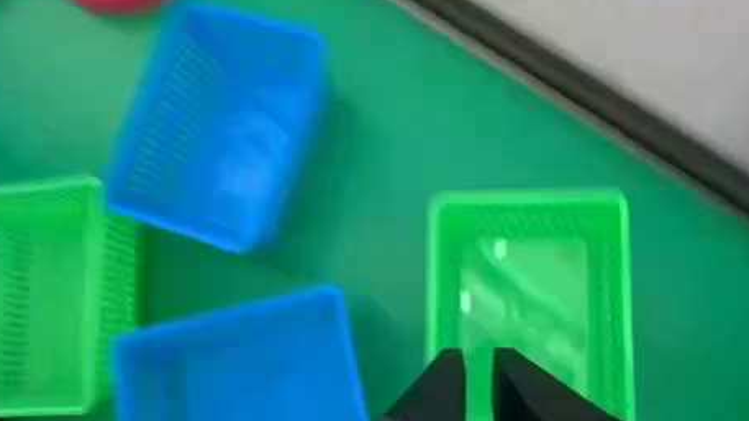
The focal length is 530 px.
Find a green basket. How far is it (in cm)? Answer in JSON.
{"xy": [530, 292], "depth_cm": 35.5}
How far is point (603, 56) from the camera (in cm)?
36.5
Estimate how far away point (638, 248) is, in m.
0.35
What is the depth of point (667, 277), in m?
0.35
